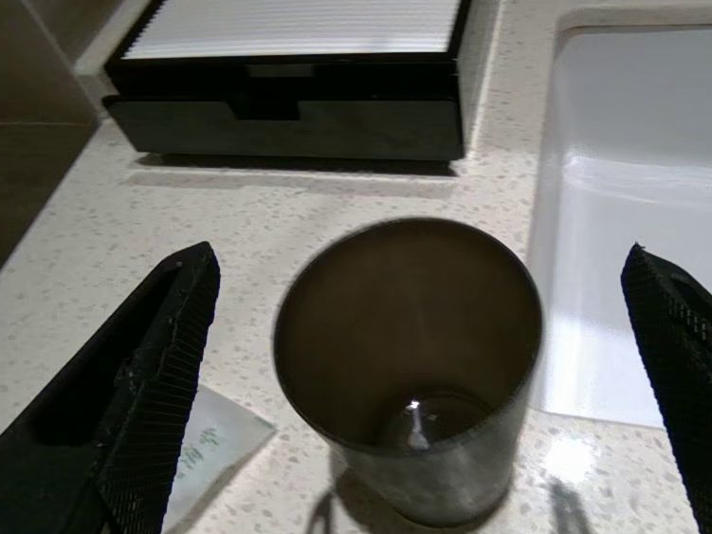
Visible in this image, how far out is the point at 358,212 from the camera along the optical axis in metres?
0.353

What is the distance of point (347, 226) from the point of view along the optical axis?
349 millimetres

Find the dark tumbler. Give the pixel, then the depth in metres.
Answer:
(410, 363), 0.253 metres

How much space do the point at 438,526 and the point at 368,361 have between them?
0.074 meters

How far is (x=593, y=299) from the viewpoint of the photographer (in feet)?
1.313

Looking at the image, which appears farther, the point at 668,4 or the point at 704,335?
the point at 668,4

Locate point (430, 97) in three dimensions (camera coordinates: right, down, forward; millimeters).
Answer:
(40, -89, 325)

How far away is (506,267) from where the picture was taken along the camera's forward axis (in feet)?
0.630

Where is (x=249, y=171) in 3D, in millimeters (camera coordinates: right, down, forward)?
(-67, -60, 392)

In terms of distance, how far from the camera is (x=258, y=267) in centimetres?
34.5

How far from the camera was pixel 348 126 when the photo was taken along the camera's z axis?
347 millimetres

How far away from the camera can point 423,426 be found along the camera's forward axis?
0.270 meters

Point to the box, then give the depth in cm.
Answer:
(297, 71), 33.9 cm

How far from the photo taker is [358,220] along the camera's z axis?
35.0 cm

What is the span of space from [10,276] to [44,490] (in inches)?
14.29

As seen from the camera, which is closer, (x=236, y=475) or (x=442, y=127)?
(x=236, y=475)

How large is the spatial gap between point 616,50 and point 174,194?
0.310 metres

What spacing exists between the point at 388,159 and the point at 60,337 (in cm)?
21.3

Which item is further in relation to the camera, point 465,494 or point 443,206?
point 443,206
